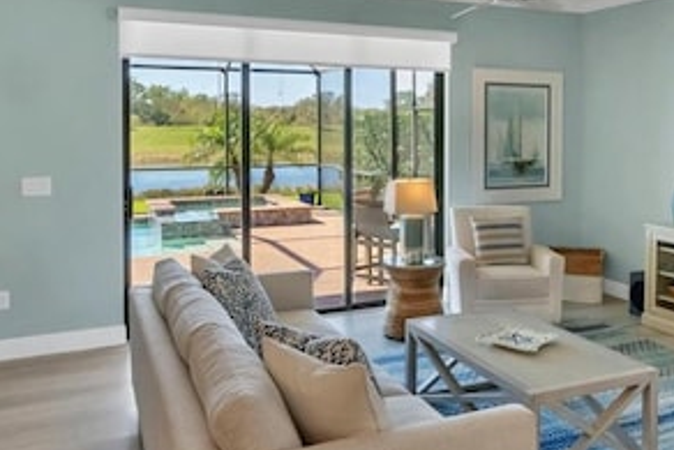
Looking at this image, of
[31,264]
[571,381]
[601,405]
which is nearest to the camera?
[571,381]

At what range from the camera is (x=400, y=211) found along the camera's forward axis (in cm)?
500

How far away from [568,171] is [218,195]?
306cm

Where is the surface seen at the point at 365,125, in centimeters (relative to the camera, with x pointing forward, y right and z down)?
(574, 25, -81)

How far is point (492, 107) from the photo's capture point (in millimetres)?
5924

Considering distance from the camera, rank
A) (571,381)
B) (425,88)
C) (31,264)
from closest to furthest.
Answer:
(571,381), (31,264), (425,88)

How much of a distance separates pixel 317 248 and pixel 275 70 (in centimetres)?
145

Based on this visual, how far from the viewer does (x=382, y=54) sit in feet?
18.2

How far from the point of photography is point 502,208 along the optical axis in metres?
5.61

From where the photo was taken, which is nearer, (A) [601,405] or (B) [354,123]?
(A) [601,405]

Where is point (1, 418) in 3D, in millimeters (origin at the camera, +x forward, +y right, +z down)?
(4061, -1649, 939)

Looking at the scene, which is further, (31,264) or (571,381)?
(31,264)

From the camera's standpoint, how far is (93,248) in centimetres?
511

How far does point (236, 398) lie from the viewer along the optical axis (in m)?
2.06

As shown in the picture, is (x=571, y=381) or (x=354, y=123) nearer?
(x=571, y=381)

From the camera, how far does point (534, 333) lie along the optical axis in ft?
11.4

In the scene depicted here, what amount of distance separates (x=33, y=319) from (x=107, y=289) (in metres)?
0.45

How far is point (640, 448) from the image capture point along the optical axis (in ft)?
10.4

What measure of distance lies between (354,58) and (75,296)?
2540 millimetres

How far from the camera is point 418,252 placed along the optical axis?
5.12m

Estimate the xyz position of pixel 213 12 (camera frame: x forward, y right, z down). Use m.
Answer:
(5.08, -0.86, -1.51)

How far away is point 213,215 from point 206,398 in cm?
340

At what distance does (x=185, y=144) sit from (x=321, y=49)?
3.98ft
